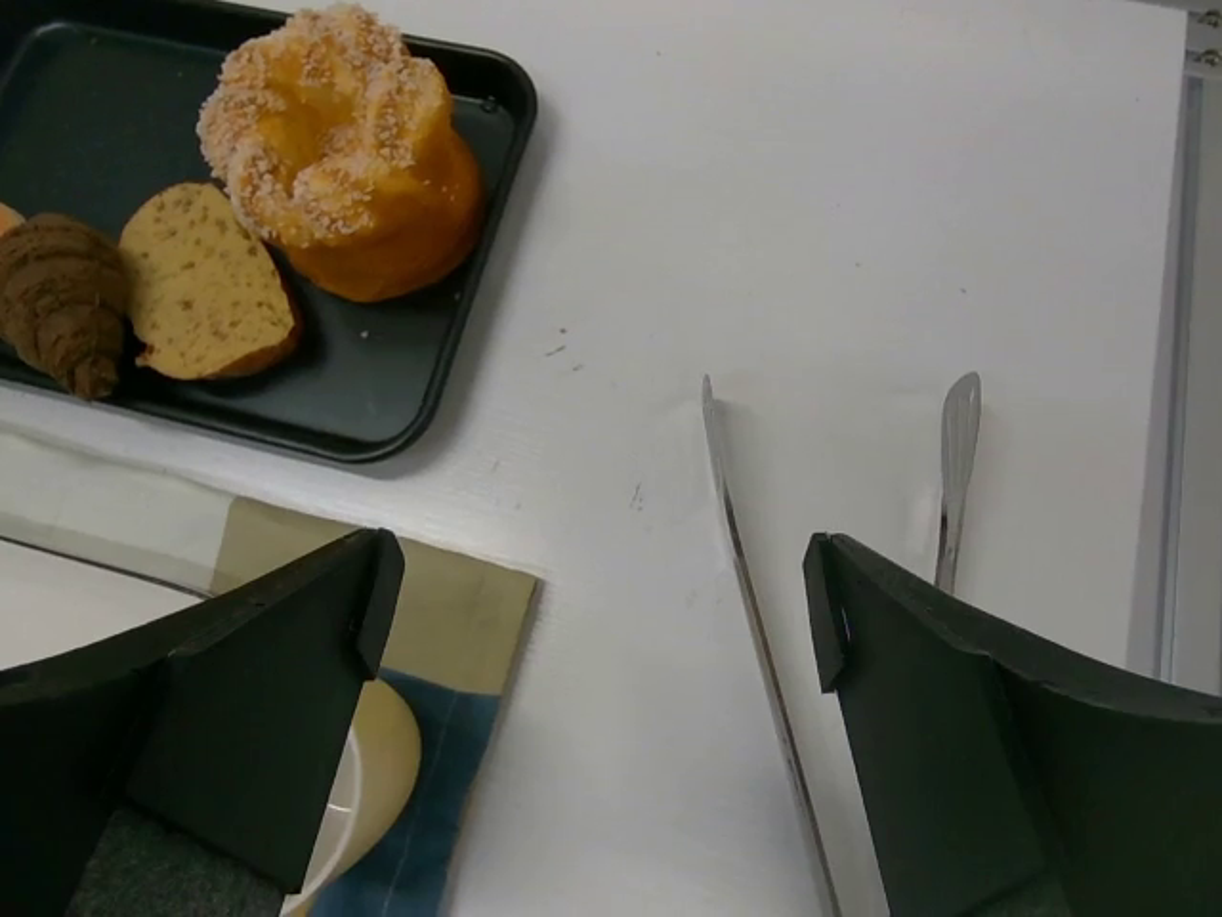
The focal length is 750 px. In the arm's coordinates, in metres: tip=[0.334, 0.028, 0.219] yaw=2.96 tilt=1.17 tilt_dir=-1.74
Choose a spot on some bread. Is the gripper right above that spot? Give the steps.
Bread: pixel (344, 153)
Spot straight below the gripper: (635, 627)
Offset right in the picture ≈ -0.126 m
Offset up in the picture ≈ 0.199 m
Picture right, in the arm's axes = (cos(yaw), sin(yaw)) = (cos(2.96), sin(2.96)) = (-0.984, 0.181)
Picture up, in the arm's axes = (-sin(yaw), cos(yaw)) = (-0.181, -0.984)
Move = offset right × picture right + offset up × picture up = -0.126 × (-0.984, 0.181) + 0.199 × (-0.181, -0.984) = (0.088, -0.219) m
Target = tip + move = (0.334, 0.028) + (0.088, -0.219) = (0.422, -0.191) m
Distance to move = √(0.088² + (-0.219)²) = 0.236 m
Lined up (within 0.02 m)? 0.236 ≥ 0.02, so no
